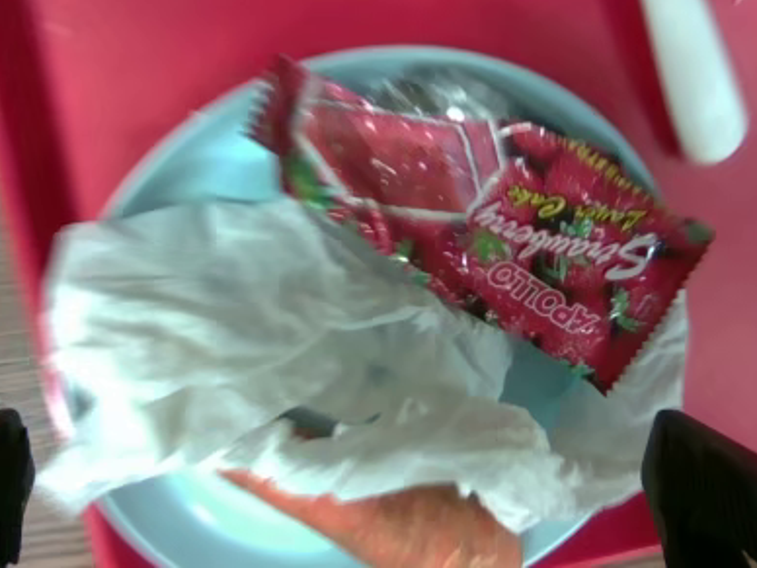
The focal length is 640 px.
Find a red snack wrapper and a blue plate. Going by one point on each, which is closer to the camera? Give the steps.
Red snack wrapper: pixel (521, 225), depth: about 18.0 cm
Blue plate: pixel (196, 526), depth: about 20.2 cm
Depths: 18.0 < 20.2
Answer: red snack wrapper
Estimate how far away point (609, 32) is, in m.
0.188
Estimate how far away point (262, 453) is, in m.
0.163
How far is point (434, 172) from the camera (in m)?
0.169
